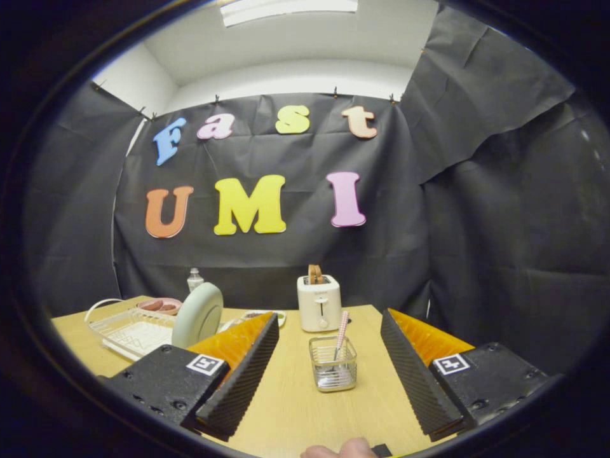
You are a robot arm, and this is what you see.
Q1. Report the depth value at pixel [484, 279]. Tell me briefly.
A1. The distance from the camera to pixel [484, 279] is 49 centimeters.

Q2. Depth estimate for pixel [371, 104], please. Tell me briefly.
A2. From the lens, pixel [371, 104] is about 102 centimeters away.

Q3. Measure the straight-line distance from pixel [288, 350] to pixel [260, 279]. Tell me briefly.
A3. The 3D distance between pixel [288, 350] and pixel [260, 279] comes to 51 centimeters.

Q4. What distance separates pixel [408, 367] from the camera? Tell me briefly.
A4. The z-distance from the camera to pixel [408, 367] is 7 centimeters.

